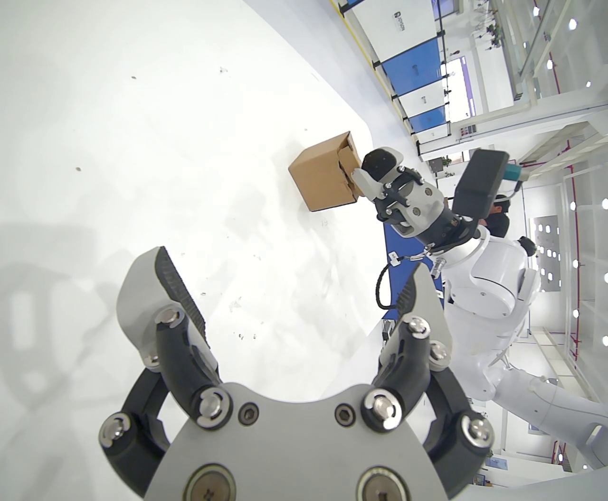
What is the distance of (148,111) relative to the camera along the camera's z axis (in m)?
0.182

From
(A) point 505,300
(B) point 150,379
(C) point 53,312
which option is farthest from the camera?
(A) point 505,300

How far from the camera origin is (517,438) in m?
4.214

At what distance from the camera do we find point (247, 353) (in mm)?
250

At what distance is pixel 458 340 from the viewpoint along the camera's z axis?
1.090 ft

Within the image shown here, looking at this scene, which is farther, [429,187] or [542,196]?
[542,196]

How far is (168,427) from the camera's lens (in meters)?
0.176

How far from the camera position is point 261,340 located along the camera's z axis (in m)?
0.268

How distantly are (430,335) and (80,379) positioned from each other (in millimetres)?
203

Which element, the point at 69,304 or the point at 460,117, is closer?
the point at 69,304

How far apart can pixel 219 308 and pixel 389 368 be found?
0.183 m

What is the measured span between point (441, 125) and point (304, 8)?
4.294 m

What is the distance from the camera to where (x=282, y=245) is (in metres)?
0.315

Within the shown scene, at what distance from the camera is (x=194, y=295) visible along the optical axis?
0.672 ft

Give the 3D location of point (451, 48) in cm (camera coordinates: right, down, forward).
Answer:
(327.2, -436.9, 438.1)

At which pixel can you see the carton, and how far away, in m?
(320,179), 0.334 m

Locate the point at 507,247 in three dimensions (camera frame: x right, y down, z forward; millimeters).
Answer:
(289, -11, 296)

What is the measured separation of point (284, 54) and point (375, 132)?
348.4cm
